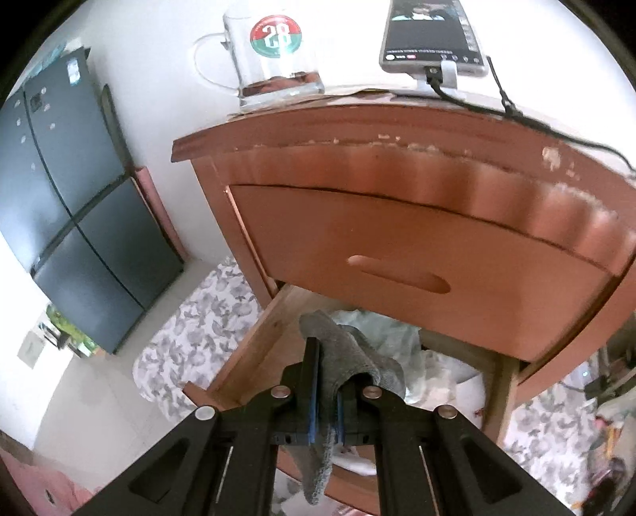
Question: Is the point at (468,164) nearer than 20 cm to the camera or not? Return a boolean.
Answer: True

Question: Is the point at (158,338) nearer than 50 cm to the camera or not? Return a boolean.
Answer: False

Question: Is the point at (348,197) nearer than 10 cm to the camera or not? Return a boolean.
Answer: False

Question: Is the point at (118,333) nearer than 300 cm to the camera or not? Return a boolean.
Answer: True

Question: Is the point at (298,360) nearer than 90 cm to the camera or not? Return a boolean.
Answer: True

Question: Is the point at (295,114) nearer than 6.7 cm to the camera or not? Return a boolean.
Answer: False

